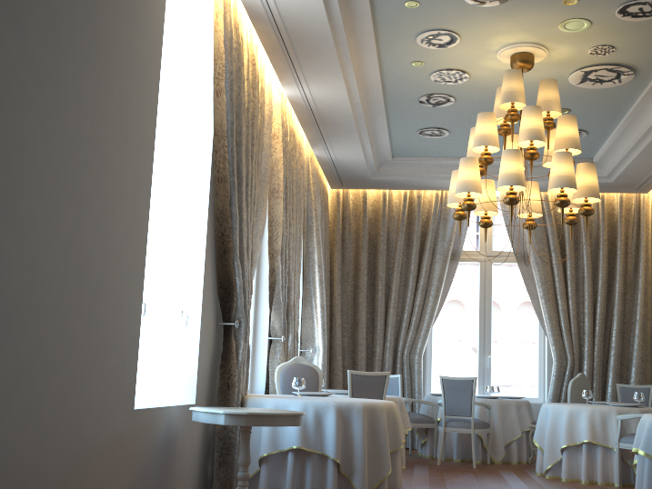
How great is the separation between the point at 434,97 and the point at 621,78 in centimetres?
207

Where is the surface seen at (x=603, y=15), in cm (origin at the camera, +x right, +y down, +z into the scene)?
(248, -205, 723)

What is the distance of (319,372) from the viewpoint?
846 centimetres

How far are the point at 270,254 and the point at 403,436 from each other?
111 inches

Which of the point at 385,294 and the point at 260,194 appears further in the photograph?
the point at 385,294

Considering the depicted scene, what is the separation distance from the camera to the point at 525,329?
1907 cm

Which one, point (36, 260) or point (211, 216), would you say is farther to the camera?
point (211, 216)

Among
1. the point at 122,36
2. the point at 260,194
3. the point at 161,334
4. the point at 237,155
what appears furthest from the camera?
the point at 260,194

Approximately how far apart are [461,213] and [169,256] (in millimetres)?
2989

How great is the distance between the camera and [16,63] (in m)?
3.52

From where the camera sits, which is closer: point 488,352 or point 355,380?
point 355,380

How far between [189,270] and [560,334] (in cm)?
743

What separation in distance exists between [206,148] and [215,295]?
125cm

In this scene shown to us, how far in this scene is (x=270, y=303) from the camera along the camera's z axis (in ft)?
30.2

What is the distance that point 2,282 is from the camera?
3436 millimetres

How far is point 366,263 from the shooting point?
12809mm

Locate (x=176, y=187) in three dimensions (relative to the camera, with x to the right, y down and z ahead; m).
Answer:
(-1.23, -0.47, 6.69)

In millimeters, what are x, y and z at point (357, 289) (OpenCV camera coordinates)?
(504, 712, 12736)

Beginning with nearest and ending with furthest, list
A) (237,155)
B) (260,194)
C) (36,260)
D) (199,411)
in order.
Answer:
(36,260)
(199,411)
(237,155)
(260,194)

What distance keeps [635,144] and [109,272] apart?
777cm

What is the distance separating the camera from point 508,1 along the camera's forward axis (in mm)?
7038

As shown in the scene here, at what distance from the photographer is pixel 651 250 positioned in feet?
41.1

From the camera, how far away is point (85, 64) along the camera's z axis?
4.22 meters
